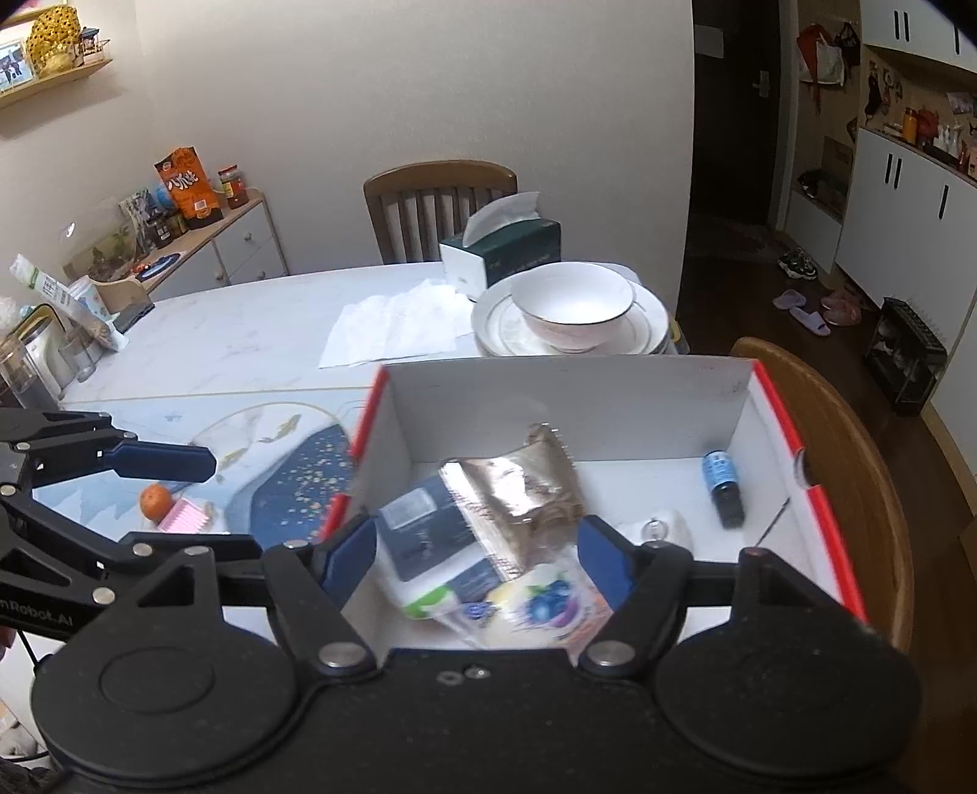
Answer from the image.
Left/right direction to push the crumpled silver foil packet to the small blue-labelled bottle: right.
With respect to the small blue-labelled bottle, the colourful snack bag @ (543, 605) is positioned to the left in the frame.
The red cardboard box @ (562, 404), when compared with the small blue-labelled bottle in the photo, sits on the left.
Along the image's vertical axis, the colourful snack bag @ (543, 605) is displaced from the red cardboard box @ (562, 404) in this direction: down.
direction to move the dark blue carton @ (428, 531) to reach the small blue-labelled bottle, left or right: right
